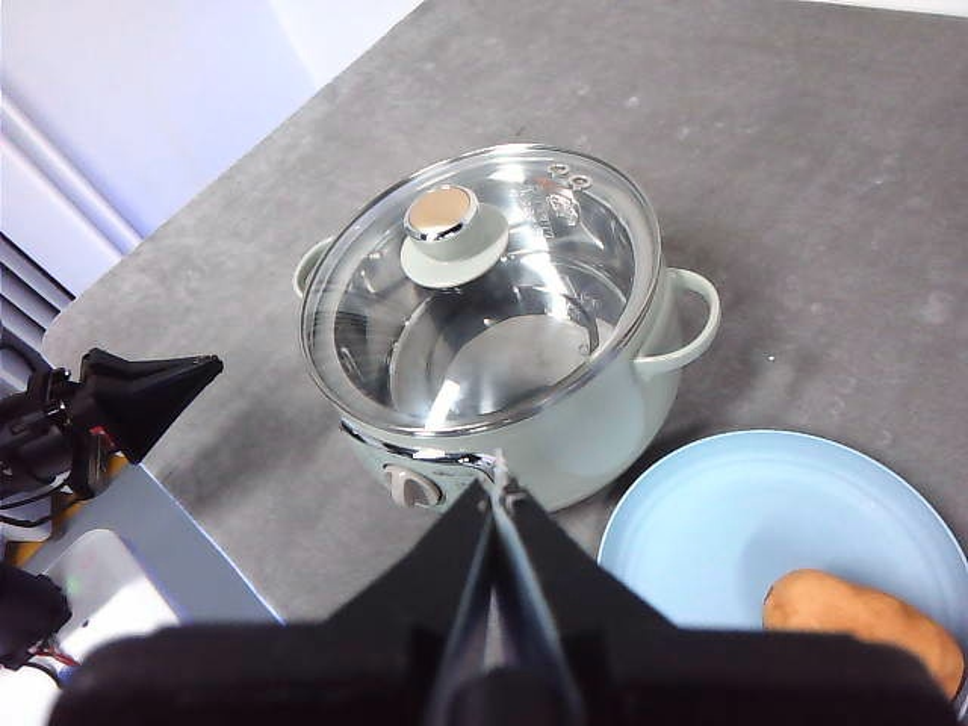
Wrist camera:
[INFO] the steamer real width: 22.7 centimetres
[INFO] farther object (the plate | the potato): the plate
